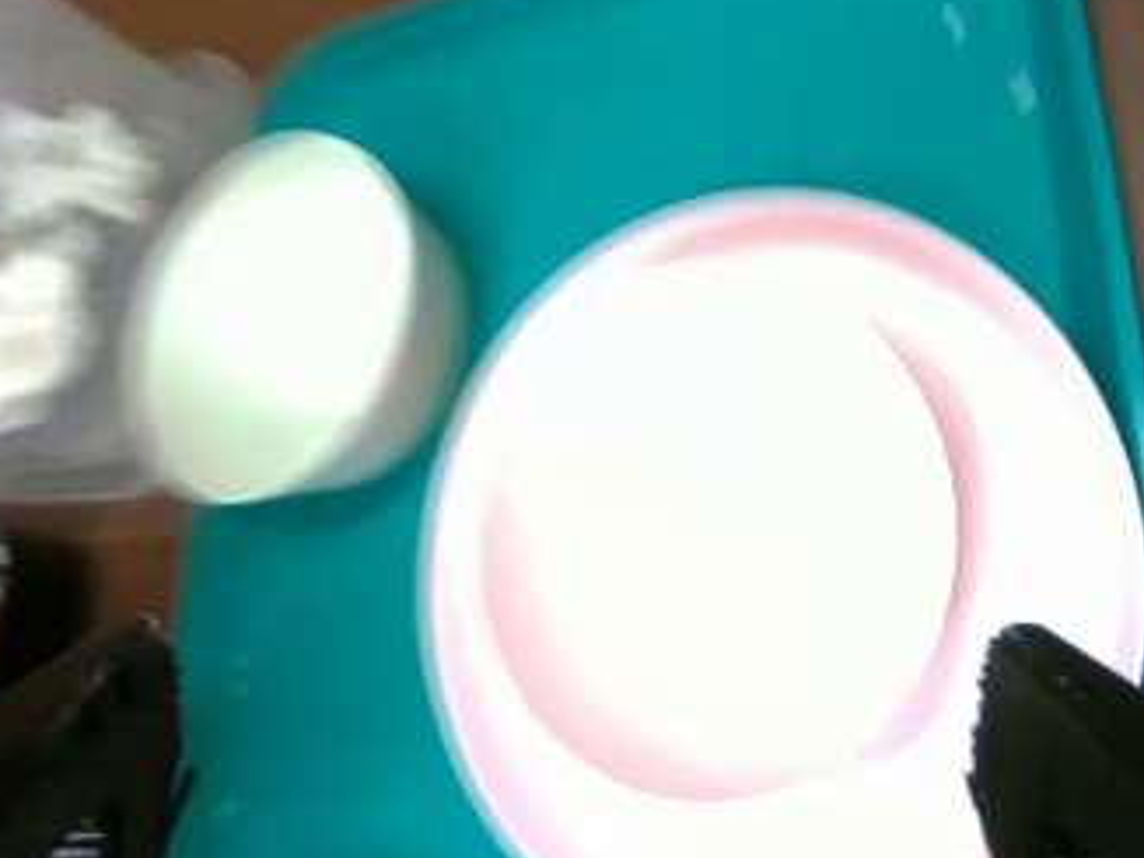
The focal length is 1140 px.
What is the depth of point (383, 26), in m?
0.417
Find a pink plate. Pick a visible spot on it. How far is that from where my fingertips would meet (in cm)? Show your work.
Where the fingertips would meet: pixel (571, 681), depth ≈ 9.5 cm
Pink plate: pixel (851, 828), depth ≈ 25.6 cm
Ahead = object depth - fingertip depth = 25.6 - 9.5 = 16.1 cm
Right of the fingertips ≈ 6.3 cm
Down from the fingertips ≈ 9.3 cm
Straight-line distance = √(ahead² + right² + down²) = √(16.1² + 6.3² + 9.3²) = 19.6 cm
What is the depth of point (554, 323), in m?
0.330
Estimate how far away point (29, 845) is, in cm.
7.1
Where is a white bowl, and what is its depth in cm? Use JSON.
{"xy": [292, 327], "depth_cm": 37.5}
